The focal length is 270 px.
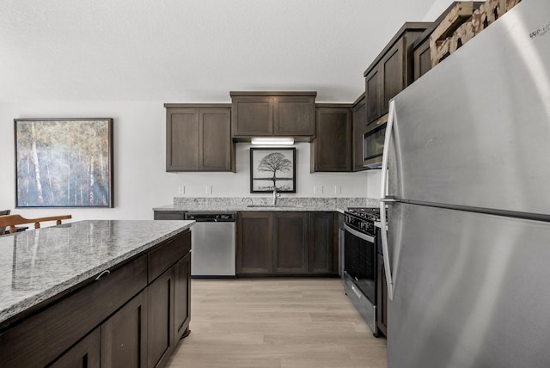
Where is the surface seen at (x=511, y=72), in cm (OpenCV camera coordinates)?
(57, -27, 66)

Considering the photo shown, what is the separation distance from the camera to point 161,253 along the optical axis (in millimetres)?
1633

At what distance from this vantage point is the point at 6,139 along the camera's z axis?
4285 millimetres

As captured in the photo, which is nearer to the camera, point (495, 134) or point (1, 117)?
point (495, 134)

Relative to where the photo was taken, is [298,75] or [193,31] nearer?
[193,31]

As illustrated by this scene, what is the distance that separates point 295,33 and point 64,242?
2339 mm

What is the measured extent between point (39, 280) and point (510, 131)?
138 centimetres

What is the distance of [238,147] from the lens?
14.0 ft

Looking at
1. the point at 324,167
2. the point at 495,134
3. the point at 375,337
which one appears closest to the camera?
the point at 495,134

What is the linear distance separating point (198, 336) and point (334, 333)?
3.69 feet

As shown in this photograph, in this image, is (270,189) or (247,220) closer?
(247,220)

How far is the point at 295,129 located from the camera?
373cm

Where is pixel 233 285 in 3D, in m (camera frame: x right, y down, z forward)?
(-0.52, 1.26, 3.39)

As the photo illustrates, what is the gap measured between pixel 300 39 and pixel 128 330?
2577mm

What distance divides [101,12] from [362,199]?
12.6ft

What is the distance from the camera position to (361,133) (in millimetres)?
3609

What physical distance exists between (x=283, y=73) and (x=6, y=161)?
15.0ft

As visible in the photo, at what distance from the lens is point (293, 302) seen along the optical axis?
113 inches

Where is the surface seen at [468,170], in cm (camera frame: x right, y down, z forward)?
(58, -4, 81)

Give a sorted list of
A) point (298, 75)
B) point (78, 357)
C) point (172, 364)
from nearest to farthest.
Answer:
point (78, 357) < point (172, 364) < point (298, 75)

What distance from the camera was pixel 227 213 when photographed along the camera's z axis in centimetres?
360

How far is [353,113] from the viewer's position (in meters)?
3.89

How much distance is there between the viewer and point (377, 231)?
7.19 ft
